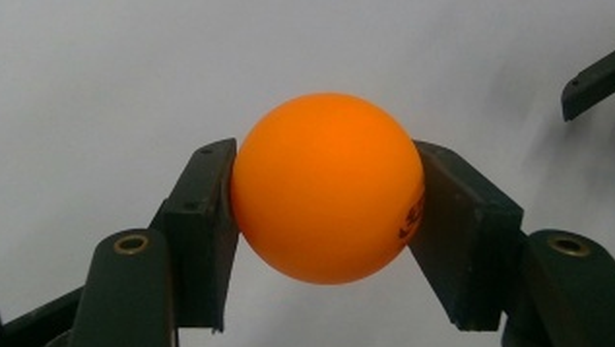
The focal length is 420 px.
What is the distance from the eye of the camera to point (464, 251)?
7.9 cm

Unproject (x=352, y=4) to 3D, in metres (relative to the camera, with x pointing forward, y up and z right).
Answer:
(0.285, 0.114, 0.030)

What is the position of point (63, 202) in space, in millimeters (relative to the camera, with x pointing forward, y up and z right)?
(182, -13, -110)

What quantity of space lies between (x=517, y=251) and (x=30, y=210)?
0.619 ft

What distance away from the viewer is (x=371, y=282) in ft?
0.642

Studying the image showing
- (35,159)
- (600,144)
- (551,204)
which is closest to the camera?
(35,159)

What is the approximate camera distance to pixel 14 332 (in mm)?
60

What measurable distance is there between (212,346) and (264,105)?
12.5 centimetres

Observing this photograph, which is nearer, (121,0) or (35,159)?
(35,159)

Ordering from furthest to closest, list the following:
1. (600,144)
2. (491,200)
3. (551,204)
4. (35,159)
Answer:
(600,144) → (551,204) → (35,159) → (491,200)

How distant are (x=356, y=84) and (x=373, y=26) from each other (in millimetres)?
54

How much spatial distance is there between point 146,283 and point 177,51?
0.662ft

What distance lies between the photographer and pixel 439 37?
287 mm

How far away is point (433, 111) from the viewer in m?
0.255

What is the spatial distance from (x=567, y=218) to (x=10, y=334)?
25.6cm

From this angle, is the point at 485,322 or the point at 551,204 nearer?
the point at 485,322

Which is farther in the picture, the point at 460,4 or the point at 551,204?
the point at 460,4

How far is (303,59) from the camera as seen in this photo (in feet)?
0.830

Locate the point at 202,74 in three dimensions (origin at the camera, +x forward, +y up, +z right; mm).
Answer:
(232, 56, -59)

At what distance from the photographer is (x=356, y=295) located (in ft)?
0.627

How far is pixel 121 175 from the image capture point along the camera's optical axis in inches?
7.64

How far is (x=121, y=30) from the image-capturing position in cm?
23.5

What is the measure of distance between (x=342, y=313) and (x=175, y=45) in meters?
0.171
